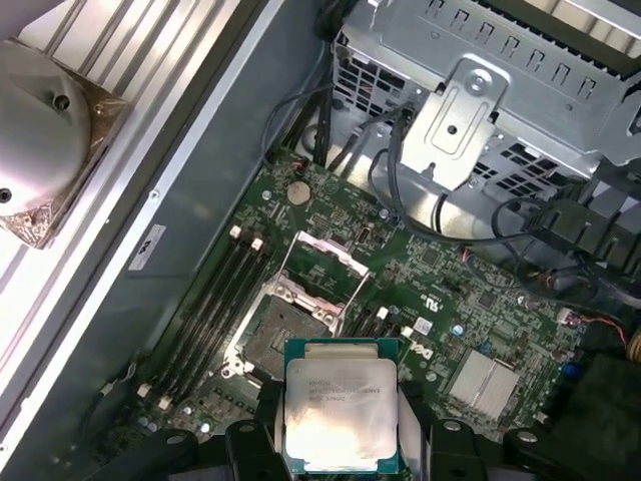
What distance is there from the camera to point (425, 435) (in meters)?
0.11

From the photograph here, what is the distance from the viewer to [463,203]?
351mm

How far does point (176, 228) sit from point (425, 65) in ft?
0.64

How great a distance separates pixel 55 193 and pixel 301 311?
24.7cm

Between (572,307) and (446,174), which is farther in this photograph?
(572,307)

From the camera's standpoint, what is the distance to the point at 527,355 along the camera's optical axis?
327mm

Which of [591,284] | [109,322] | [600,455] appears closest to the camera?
[109,322]

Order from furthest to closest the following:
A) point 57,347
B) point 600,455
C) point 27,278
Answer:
1. point 27,278
2. point 600,455
3. point 57,347

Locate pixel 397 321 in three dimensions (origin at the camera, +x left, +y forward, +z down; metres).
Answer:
(-0.063, 0.315, 0.060)

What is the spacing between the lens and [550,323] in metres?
0.33

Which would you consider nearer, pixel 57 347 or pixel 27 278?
pixel 57 347

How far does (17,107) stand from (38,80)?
48 millimetres

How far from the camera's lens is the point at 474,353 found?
320 millimetres

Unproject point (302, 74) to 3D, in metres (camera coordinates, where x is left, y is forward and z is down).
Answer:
(0.012, 0.324, -0.139)

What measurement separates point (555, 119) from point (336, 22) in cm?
16.1

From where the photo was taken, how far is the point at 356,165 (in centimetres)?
35.5

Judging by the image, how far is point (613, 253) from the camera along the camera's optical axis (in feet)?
0.84

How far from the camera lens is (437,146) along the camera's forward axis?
257 mm

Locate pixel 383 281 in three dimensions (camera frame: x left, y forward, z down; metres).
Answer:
(-0.054, 0.334, 0.030)

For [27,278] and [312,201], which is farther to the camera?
[27,278]

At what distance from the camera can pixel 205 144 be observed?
0.685 ft

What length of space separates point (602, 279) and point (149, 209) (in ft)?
0.90

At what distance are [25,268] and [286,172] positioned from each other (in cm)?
26.0
